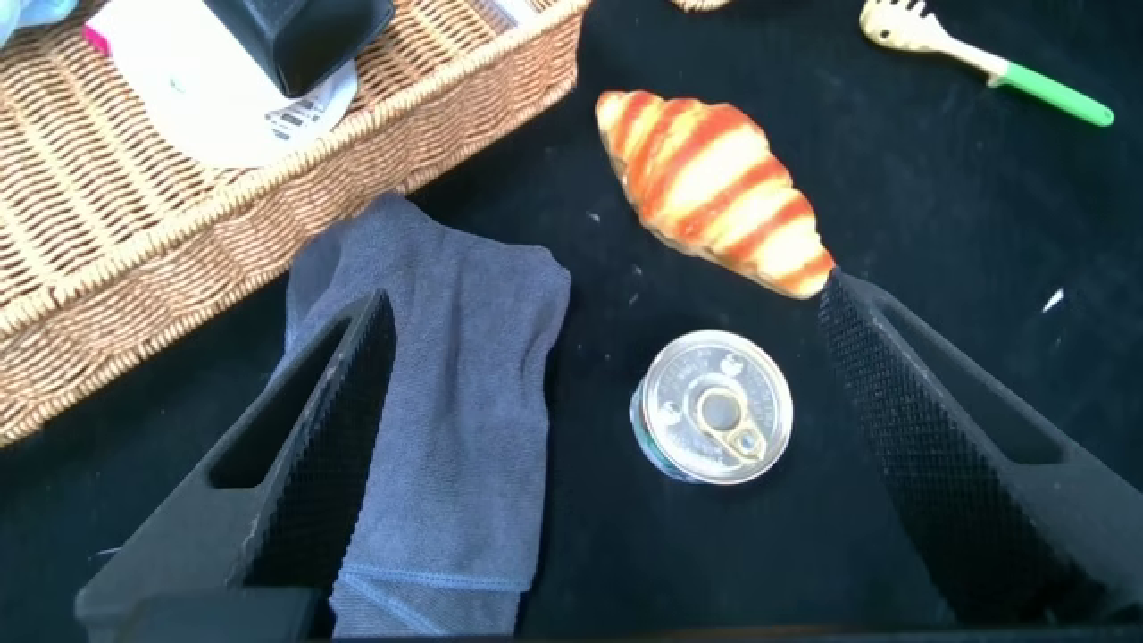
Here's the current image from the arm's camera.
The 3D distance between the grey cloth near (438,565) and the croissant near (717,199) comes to 8 inches.
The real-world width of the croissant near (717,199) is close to 3 inches.
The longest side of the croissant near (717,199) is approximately 5 inches.
